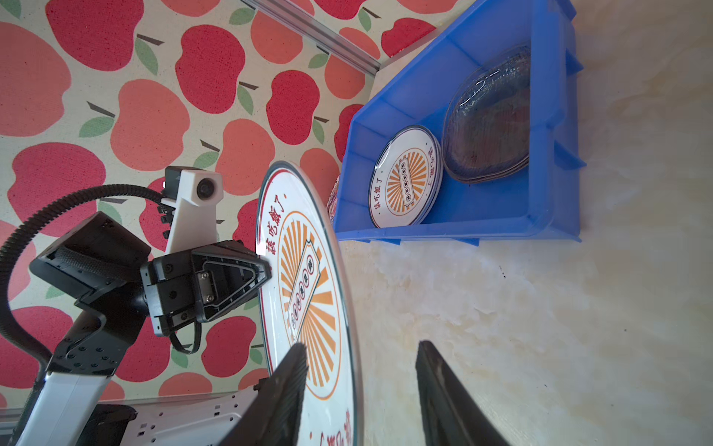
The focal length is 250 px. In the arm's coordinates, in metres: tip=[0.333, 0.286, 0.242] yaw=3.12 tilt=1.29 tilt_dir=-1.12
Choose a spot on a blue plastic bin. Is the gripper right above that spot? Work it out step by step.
Blue plastic bin: at (540, 199)
Going straight down, the gripper lands at: (357, 355)
Error right in the picture ~ 0.038 m
Error up in the picture ~ 0.091 m
Picture right, in the arm's axes = (cos(yaw), sin(yaw)) = (cos(3.12), sin(3.12)) = (-1.000, 0.022)
Picture up, in the arm's axes = (-sin(yaw), cos(yaw)) = (-0.022, -1.000)
Move = error right * picture right + error up * picture up = 0.038 * (-1.000, 0.022) + 0.091 * (-0.022, -1.000) = (-0.040, -0.090) m
New position = tip + move = (0.333, 0.286) + (-0.040, -0.090) = (0.293, 0.196) m
Distance to move = sqrt((-0.040)**2 + (-0.090)**2) = 0.098 m
Lined up (within 0.02 m)? 0.098 >= 0.02, so no
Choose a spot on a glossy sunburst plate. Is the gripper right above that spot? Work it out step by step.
Glossy sunburst plate: at (305, 299)
Going straight down, the gripper lands at: (357, 355)
Error right in the picture ~ -0.065 m
Error up in the picture ~ 0.034 m
Picture right, in the arm's axes = (cos(yaw), sin(yaw)) = (cos(3.12), sin(3.12)) = (-1.000, 0.022)
Picture up, in the arm's axes = (-sin(yaw), cos(yaw)) = (-0.022, -1.000)
Move = error right * picture right + error up * picture up = -0.065 * (-1.000, 0.022) + 0.034 * (-0.022, -1.000) = (0.064, -0.035) m
New position = tip + move = (0.333, 0.286) + (0.064, -0.035) = (0.397, 0.251) m
Distance to move = sqrt(0.064**2 + (-0.035)**2) = 0.073 m
Lined up (within 0.02 m)? 0.073 >= 0.02, so no
